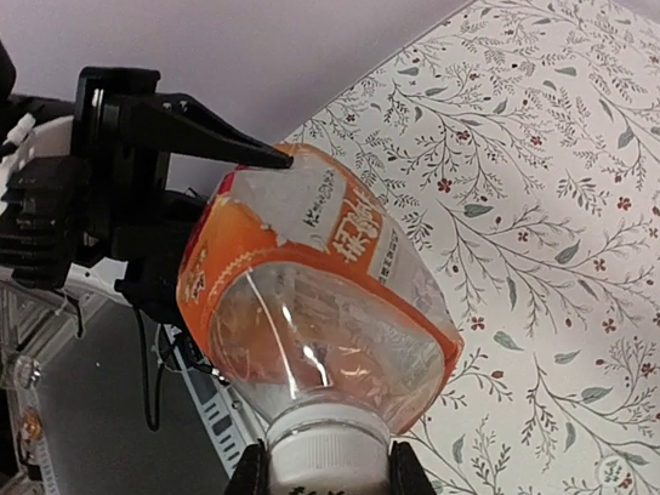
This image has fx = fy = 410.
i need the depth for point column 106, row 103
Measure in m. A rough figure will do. 0.16
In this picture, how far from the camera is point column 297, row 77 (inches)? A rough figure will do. 23
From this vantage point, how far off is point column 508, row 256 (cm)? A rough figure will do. 40
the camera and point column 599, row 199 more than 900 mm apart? no
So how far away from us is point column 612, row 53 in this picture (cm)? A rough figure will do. 44
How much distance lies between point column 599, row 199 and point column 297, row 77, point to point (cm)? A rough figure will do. 45
